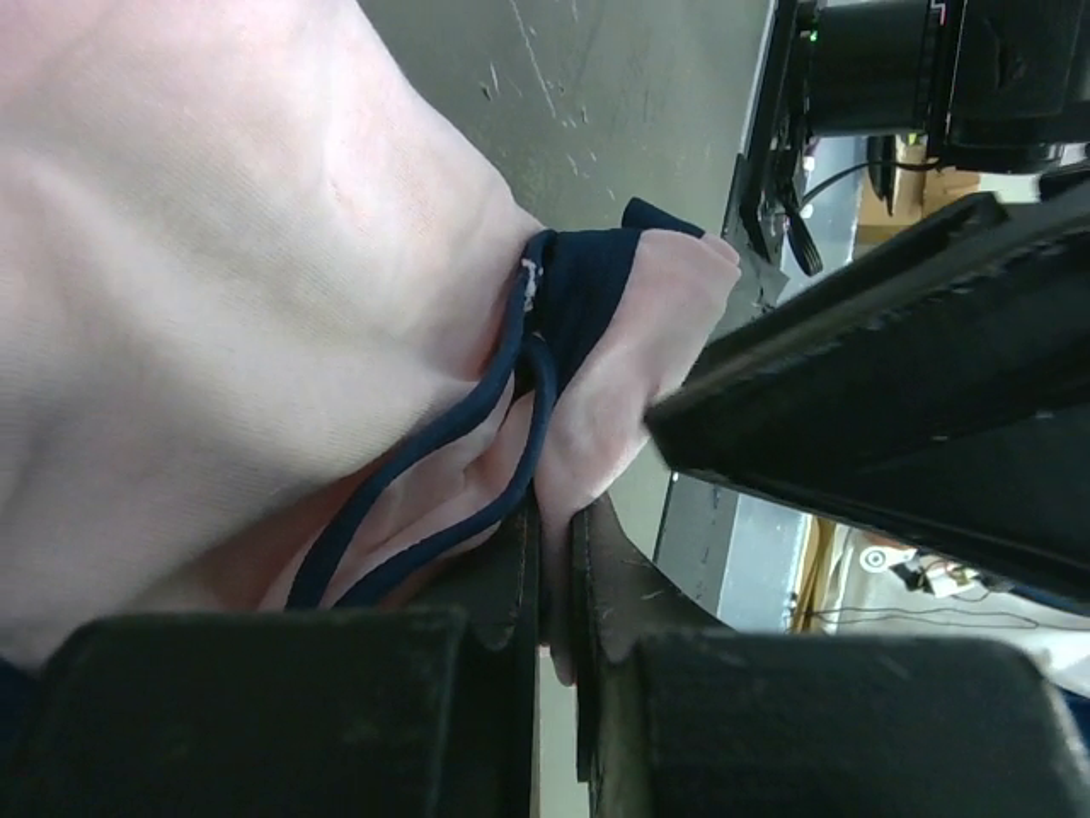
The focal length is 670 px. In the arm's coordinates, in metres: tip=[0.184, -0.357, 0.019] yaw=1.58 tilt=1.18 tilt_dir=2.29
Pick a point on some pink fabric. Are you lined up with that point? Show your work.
Pink fabric: at (259, 254)
Where the gripper would land, going straight down: (557, 495)
Offset right in the picture ≈ -0.075 m
Offset up in the picture ≈ 0.053 m
Picture right, in the arm's axes = (cos(yaw), sin(yaw)) = (cos(1.58), sin(1.58)) = (-0.009, 1.000)
Picture up, in the arm's axes = (-sin(yaw), cos(yaw)) = (-1.000, -0.009)
Move = offset right × picture right + offset up × picture up = -0.075 × (-0.009, 1.000) + 0.053 × (-1.000, -0.009) = (-0.052, -0.075) m
Target = tip + move = (0.184, -0.357) + (-0.052, -0.075) = (0.132, -0.432) m
Distance to move = √((-0.052)² + (-0.075)²) = 0.091 m
Lined up (within 0.02 m)? 0.091 ≥ 0.02, so no
